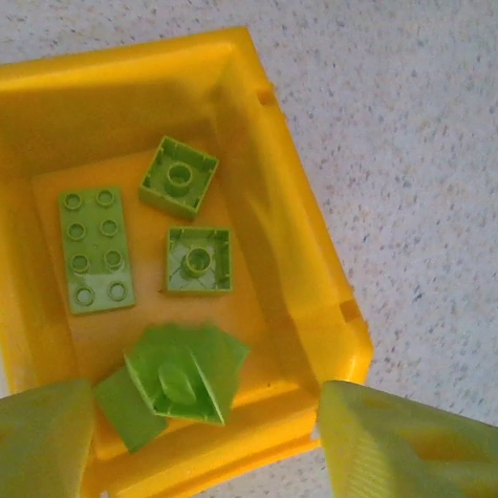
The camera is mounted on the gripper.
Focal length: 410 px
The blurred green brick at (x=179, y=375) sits 7.7 cm from the gripper's fingertips.
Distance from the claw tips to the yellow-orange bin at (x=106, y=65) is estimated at 12.7 cm.
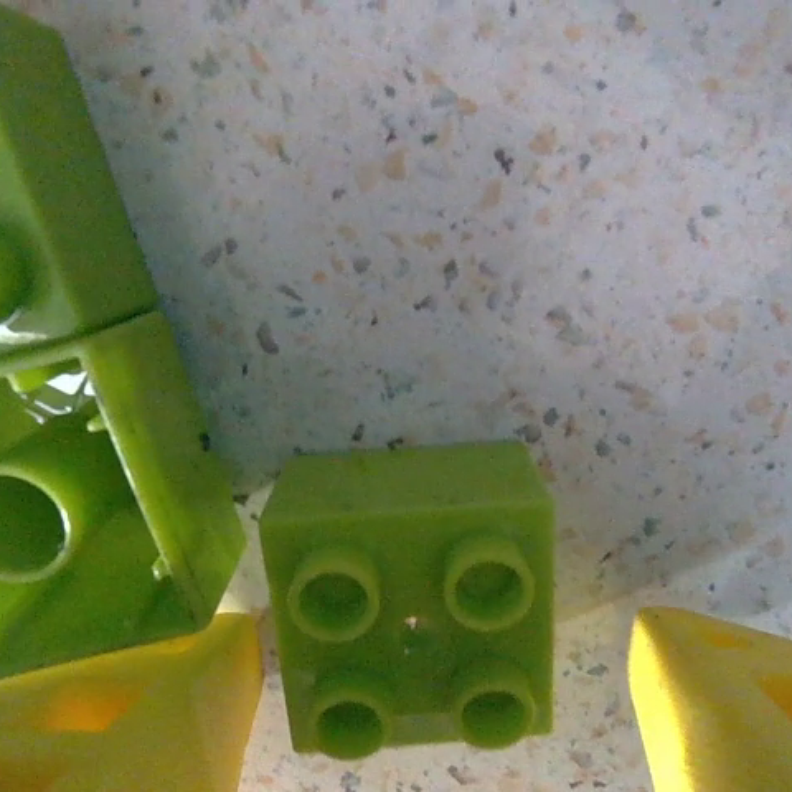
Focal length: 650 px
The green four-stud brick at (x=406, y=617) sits 2.3 cm from the gripper's fingertips.
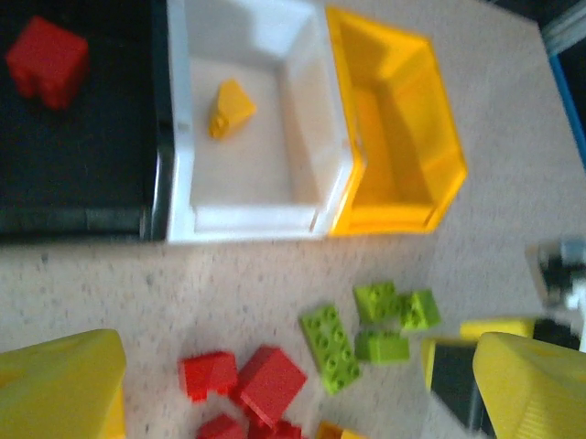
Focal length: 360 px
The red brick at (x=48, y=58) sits 24.4 cm from the gripper's fingertips.
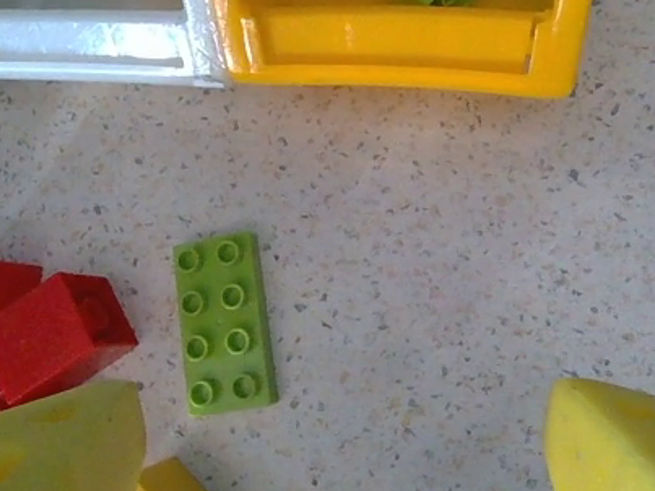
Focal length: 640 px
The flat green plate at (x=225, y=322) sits 14.7 cm from the gripper's fingertips.
